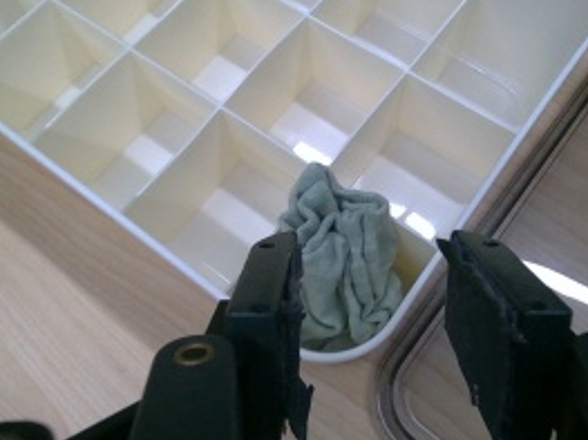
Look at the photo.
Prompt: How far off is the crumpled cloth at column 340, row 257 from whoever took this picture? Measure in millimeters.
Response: 197mm

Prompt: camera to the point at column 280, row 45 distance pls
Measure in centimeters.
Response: 23.5cm

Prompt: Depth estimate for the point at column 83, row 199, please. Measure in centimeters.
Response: 26.9cm

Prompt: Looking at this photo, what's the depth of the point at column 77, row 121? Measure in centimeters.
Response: 24.0cm

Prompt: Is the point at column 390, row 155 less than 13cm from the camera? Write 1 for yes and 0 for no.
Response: 0

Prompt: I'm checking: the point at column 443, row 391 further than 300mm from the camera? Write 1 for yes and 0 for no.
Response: 0

